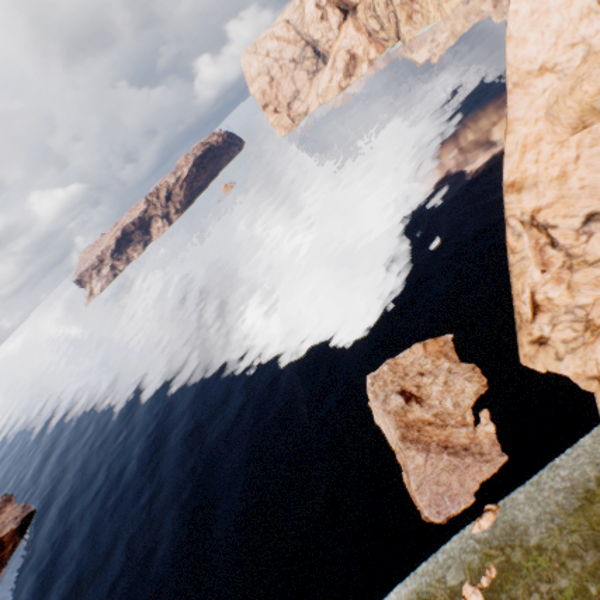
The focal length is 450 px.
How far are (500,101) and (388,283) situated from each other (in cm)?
3149

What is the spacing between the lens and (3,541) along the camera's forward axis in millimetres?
73730

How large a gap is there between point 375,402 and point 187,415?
113 feet

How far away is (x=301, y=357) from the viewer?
51.0m

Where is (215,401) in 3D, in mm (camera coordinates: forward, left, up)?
(58988, 10446, -12587)

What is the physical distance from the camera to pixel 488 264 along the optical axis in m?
38.8

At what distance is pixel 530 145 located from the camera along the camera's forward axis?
2745 centimetres

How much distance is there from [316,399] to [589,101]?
3269 cm

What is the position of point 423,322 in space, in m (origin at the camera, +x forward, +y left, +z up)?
(40.18, -11.28, -1.92)

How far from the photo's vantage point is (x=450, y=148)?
192ft

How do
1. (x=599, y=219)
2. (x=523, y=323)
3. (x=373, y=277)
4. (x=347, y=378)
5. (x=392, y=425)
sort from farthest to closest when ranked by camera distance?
(x=373, y=277) > (x=347, y=378) > (x=392, y=425) > (x=523, y=323) > (x=599, y=219)

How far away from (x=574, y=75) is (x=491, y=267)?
17860 mm

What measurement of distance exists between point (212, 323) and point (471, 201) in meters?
48.0

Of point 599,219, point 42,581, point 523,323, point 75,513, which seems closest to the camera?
point 599,219

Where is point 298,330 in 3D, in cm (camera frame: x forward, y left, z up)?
(5552, -2, -359)

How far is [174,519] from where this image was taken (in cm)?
4829

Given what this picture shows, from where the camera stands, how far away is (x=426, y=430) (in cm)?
3105

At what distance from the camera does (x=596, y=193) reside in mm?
25909

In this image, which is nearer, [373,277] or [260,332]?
[373,277]

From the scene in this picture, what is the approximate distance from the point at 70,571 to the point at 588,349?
6057cm

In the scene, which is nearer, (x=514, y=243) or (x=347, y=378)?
(x=514, y=243)

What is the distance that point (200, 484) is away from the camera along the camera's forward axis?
4920 centimetres

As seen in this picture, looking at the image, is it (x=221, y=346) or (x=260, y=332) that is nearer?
(x=260, y=332)
